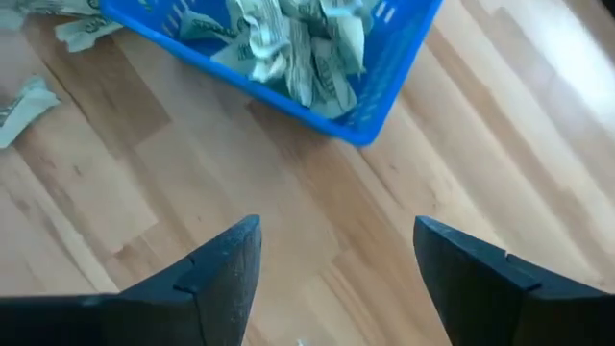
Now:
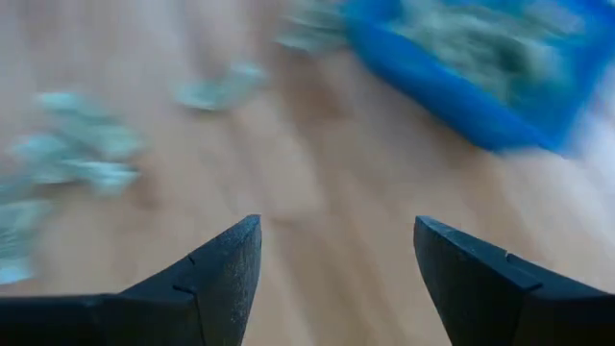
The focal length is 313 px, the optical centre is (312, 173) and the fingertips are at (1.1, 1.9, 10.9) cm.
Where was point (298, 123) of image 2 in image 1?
[117, 136]
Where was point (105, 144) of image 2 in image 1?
out of view
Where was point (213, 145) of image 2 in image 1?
[18, 185]
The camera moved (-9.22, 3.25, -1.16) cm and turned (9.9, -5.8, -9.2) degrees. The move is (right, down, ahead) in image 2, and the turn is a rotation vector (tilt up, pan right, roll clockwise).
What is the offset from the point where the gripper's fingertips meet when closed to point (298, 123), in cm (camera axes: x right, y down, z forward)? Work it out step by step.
In image 1: (117, 136)
Lens distortion: small
With the camera's turn undone = (117, 136) rotated by (-9.9, 5.8, 9.2) degrees = (164, 164)
Disparity in x = 164 - 298 = -134 px
Pixels from centre = 164 - 312 = -148 px
Depth = (focal length · move right - pixels from centre · move ahead) / disparity = (313 · (-9.22) - (-148) · (-1.16)) / (-134) = (-2885.86 - 171.68) / (-134) = -3057.54 / (-134) = 22.8 cm
Right of the camera = (x - centre x) · depth / focal length = (298 - 312) · 22.8 / 313 = -1.0 cm
Down from the camera = (y - centre y) · depth / focal length = (123 - 173) · 22.8 / 313 = -3.6 cm
Offset = (right, down, depth) - fingertips = (-1.0, -3.6, 22.8) - (1.1, 1.9, 10.9) = (-2.1, -5.5, 11.9) cm
Would the fingertips close on that exact spot? no
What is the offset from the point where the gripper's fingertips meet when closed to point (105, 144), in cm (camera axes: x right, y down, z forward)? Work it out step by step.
In image 1: out of view, so can't triangulate
Estimated depth ≈ 20.9 cm
Right of the camera ≈ -14.1 cm
Down from the camera ≈ -2.0 cm
Offset = (right, down, depth) - fingertips = (-14.1, -2.0, 20.9) - (1.1, 1.9, 10.9) = (-15.2, -3.9, 10.0) cm
Would the fingertips close on that exact spot? no
